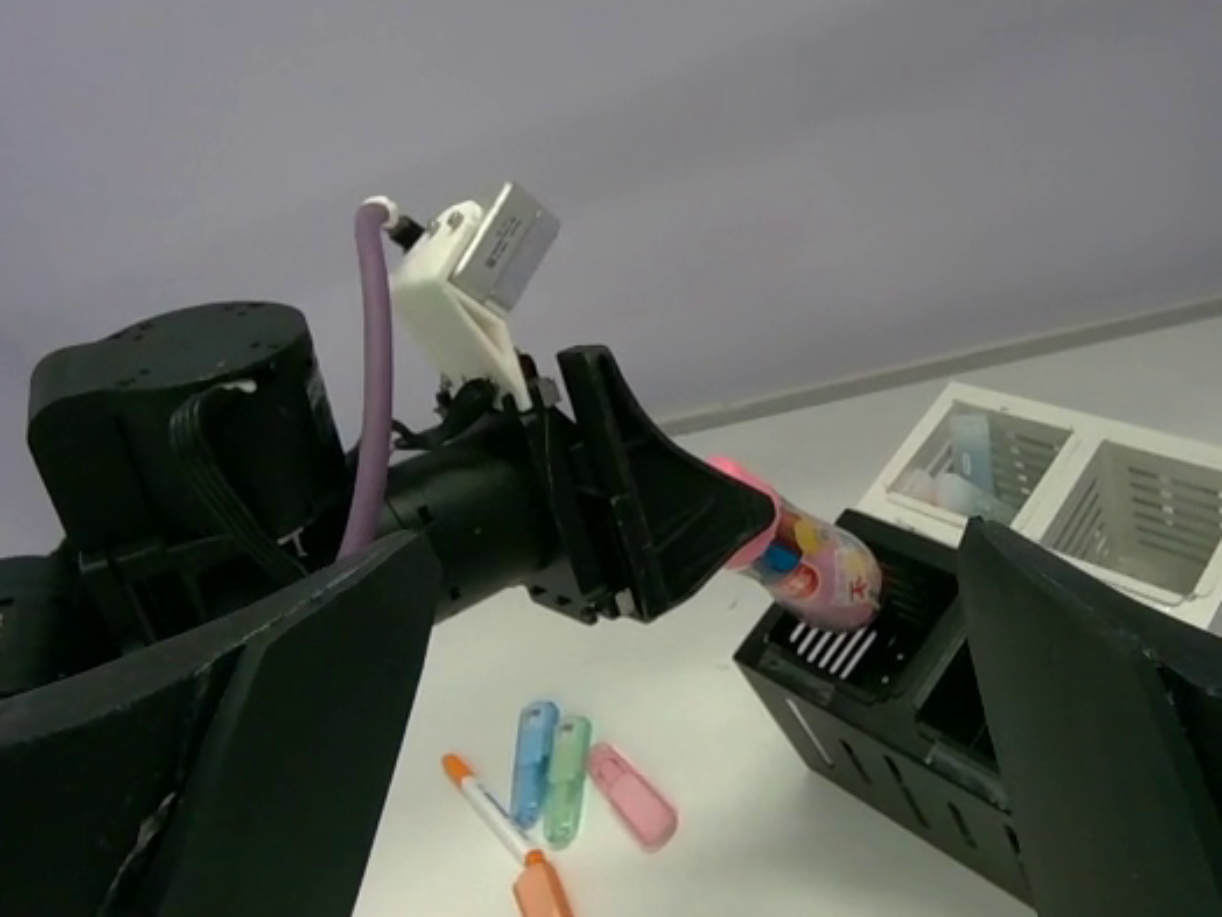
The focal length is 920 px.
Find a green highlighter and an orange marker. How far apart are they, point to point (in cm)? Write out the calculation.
Green highlighter: pixel (574, 733), depth ~ 62.0 cm
Orange marker: pixel (544, 904), depth ~ 54.1 cm
Offset across the image ~ 7.5 cm
Depth offset = 62.0 - 54.1 = 7.9 cm
Straight-line distance = sqrt(offset across the image**2 + depth offset**2) = sqrt(7.5**2 + 7.9**2) = 10.9 cm
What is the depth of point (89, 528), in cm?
23.9
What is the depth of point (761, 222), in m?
0.717
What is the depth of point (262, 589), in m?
0.260
